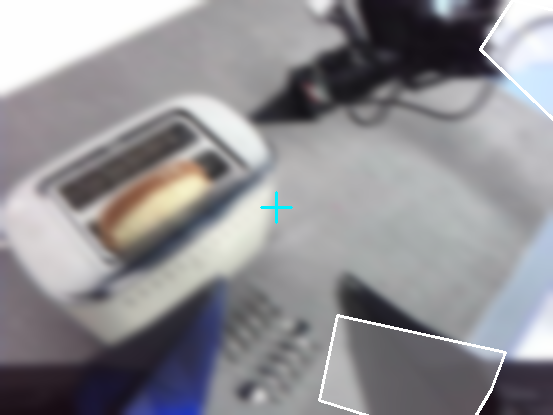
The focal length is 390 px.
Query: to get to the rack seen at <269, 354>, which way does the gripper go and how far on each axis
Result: left: 0.016 m, down: 0.265 m, forward: 0.272 m
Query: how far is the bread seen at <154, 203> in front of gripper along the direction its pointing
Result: 0.194 m
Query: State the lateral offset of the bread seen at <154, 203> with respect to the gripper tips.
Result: left: 0.108 m
